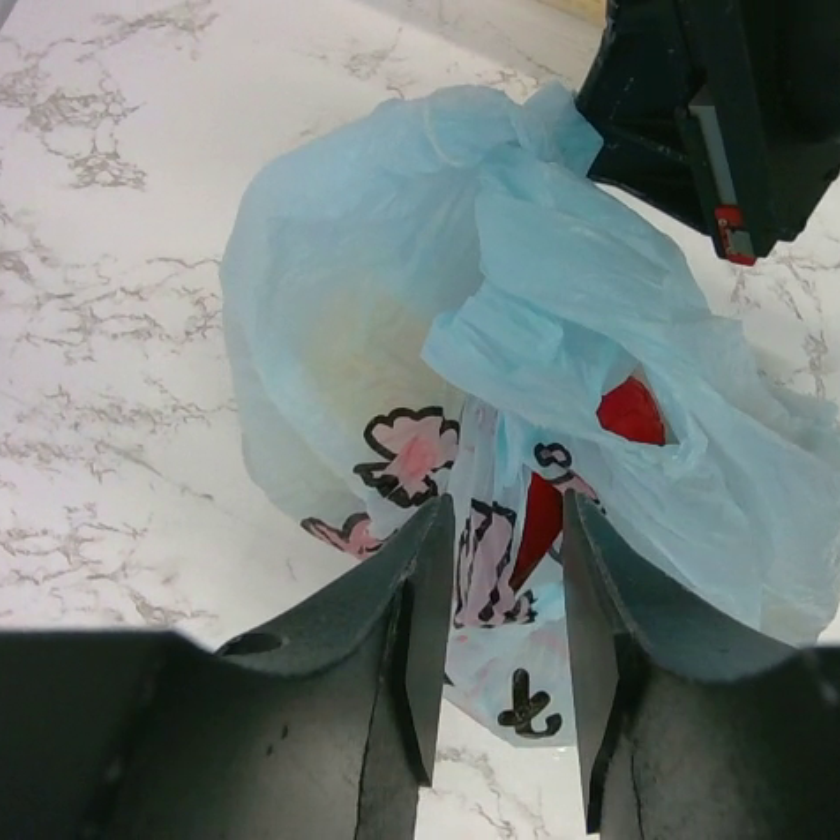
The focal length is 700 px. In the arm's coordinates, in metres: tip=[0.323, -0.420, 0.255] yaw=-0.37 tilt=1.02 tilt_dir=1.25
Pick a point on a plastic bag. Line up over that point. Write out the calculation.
Plastic bag: pixel (775, 491)
Where the gripper would land: (519, 506)
Gap right in the picture: about 0.074 m
Gap up in the picture: about 0.004 m
Picture right, in the arm's axes = (cos(yaw), sin(yaw)) = (cos(-0.37), sin(-0.37)) = (0.932, -0.362)
Picture up, in the arm's axes = (-sin(yaw), cos(yaw)) = (0.362, 0.932)
Move = gap right * picture right + gap up * picture up = 0.074 * (0.932, -0.362) + 0.004 * (0.362, 0.932) = (0.070, -0.023) m
Goal = tip + move = (0.323, -0.420) + (0.070, -0.023) = (0.393, -0.443) m
Distance to move = sqrt(0.070^2 + (-0.023)^2) = 0.074 m
Lined up before moving (within 0.02 m)? 0.074 >= 0.02, so no
